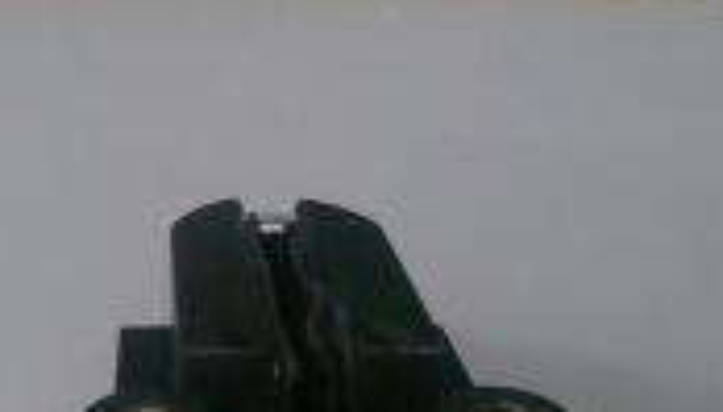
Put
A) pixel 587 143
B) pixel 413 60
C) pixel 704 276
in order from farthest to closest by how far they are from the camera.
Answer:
pixel 413 60
pixel 587 143
pixel 704 276

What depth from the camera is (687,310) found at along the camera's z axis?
153 mm

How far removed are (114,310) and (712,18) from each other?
0.137 m

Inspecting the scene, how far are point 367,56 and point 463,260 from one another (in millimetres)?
71

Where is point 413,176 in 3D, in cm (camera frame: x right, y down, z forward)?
(1.0, -0.6, 18.9)

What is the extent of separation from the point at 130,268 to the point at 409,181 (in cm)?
6.1

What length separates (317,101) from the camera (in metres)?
0.213

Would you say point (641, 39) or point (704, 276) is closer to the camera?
point (704, 276)

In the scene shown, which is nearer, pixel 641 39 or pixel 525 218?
pixel 525 218

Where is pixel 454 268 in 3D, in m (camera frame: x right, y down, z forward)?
(0.016, 0.011, 0.170)

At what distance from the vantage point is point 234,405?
0.249ft

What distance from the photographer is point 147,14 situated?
0.863ft

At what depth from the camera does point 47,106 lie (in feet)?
0.790

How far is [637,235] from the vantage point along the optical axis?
166 mm

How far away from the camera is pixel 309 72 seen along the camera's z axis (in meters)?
0.222

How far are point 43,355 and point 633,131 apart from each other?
0.123 metres

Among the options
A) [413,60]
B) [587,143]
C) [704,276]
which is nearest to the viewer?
[704,276]

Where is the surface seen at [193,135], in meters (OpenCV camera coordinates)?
(-0.041, -0.017, 0.216)

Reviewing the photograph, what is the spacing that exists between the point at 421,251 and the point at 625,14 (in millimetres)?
76

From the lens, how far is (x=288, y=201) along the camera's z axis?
192 millimetres

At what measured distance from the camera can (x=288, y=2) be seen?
24.8 centimetres

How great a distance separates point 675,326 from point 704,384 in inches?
0.43
